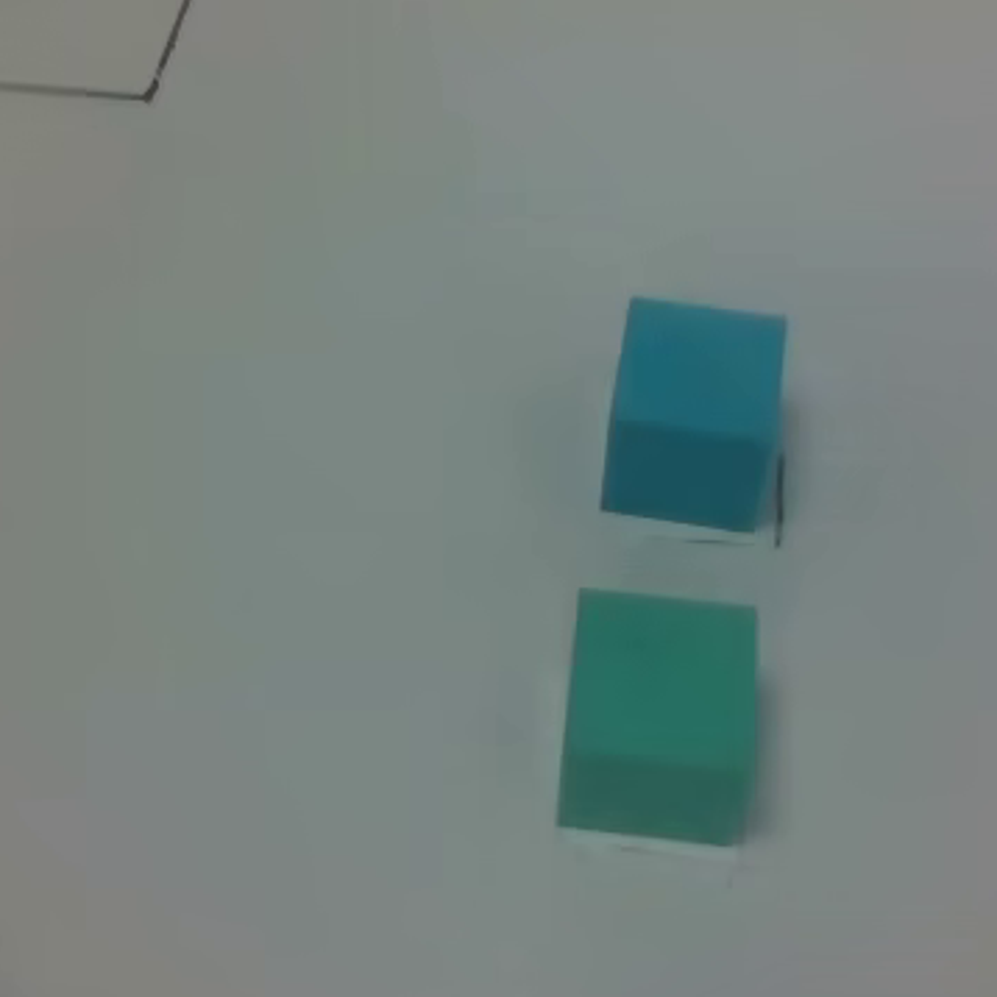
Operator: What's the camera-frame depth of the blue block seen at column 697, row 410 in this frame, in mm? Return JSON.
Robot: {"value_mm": 412}
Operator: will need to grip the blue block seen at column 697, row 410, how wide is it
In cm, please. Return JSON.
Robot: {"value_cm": 4}
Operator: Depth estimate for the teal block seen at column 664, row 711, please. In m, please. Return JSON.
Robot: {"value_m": 0.36}
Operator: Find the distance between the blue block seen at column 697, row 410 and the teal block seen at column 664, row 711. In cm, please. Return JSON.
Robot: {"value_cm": 8}
